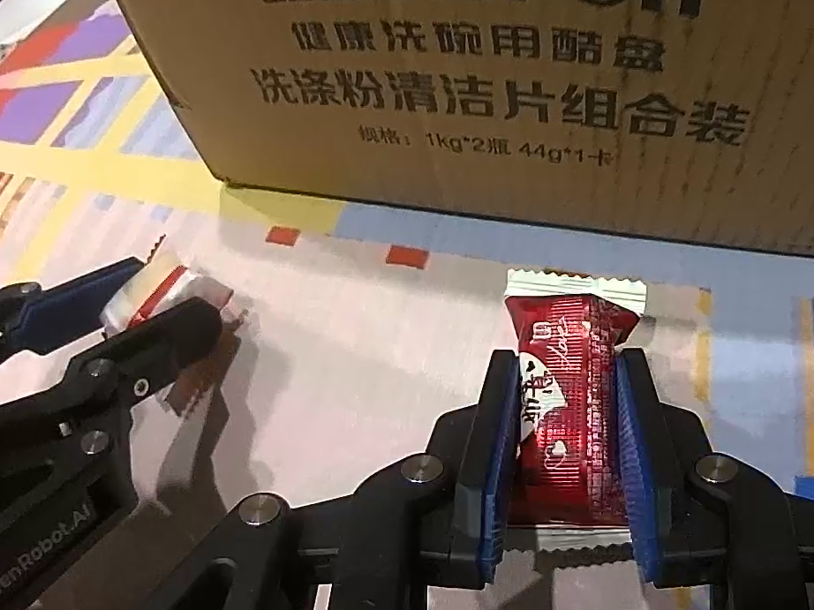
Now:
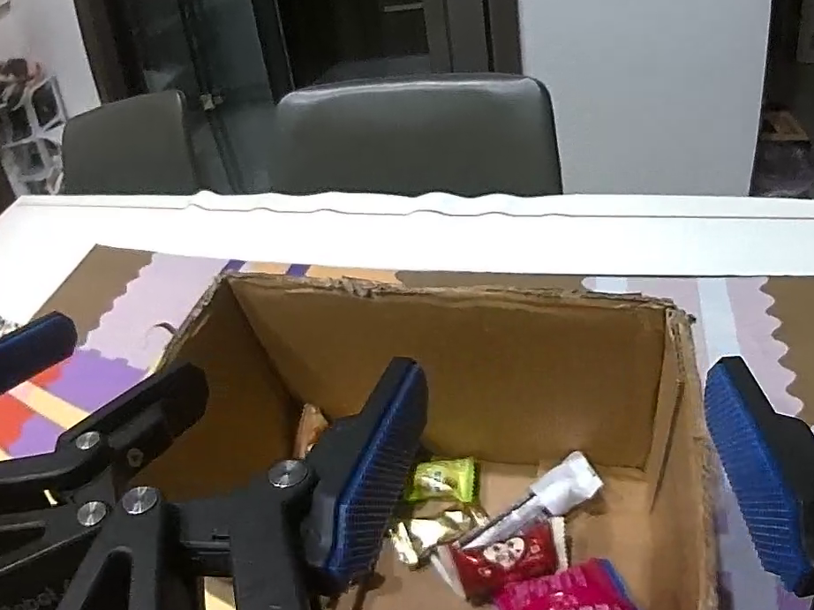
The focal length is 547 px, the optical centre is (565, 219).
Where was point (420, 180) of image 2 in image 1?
out of view
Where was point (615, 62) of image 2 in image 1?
out of view
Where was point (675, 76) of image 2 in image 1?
out of view
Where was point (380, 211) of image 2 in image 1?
out of view
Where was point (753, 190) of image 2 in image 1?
out of view
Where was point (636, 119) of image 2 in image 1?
out of view
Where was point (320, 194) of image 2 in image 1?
out of view
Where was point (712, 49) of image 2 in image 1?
out of view
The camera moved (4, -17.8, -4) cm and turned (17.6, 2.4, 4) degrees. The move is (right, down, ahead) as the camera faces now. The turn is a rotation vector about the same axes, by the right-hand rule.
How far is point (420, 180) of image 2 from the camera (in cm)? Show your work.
In image 1: out of view, so can't triangulate
Depth by eye ≈ 61.1 cm
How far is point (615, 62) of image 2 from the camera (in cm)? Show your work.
In image 1: out of view, so can't triangulate
Depth by eye ≈ 124.0 cm
